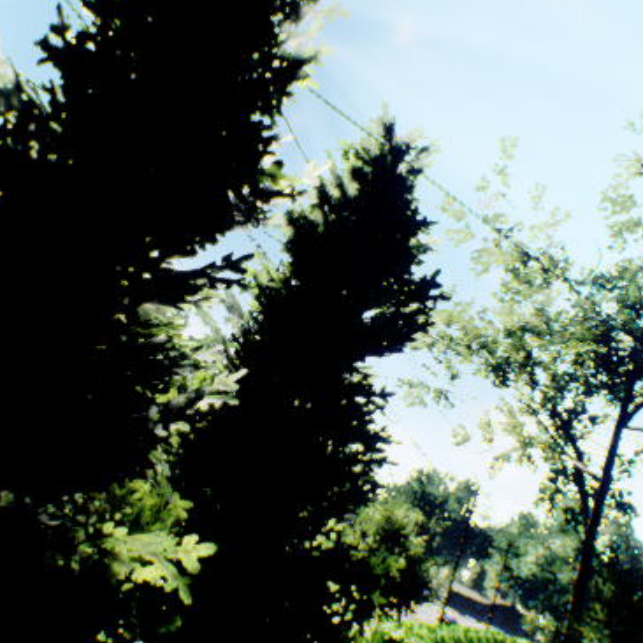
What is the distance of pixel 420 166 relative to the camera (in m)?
12.4

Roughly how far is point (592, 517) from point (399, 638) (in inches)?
380

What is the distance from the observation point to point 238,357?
10.3 m

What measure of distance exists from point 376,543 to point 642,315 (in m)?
13.8

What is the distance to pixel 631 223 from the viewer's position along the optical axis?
2212 centimetres

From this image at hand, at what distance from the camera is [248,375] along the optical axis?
1003cm

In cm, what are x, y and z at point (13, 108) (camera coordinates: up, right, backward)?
(210, -303, -514)

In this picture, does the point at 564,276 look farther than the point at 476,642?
No

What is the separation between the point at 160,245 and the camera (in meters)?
5.85

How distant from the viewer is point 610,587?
19817 mm

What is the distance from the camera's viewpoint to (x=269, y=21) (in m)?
6.67

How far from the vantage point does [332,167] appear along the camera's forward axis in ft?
39.8

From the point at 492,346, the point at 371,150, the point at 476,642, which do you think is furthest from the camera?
the point at 476,642

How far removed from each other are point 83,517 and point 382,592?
18.1 meters

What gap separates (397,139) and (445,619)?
59476 mm

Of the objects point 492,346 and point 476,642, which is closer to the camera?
point 492,346

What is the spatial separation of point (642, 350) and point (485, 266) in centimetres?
678

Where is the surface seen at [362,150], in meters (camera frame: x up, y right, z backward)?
(3.54, 0.73, -11.85)

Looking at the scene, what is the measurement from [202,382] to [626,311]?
723 inches

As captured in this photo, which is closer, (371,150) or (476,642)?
(371,150)

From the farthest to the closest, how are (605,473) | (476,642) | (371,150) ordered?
1. (476,642)
2. (605,473)
3. (371,150)

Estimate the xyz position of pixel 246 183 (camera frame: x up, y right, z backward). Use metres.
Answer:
(1.41, -0.80, -5.64)

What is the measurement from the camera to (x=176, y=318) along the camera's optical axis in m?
6.46
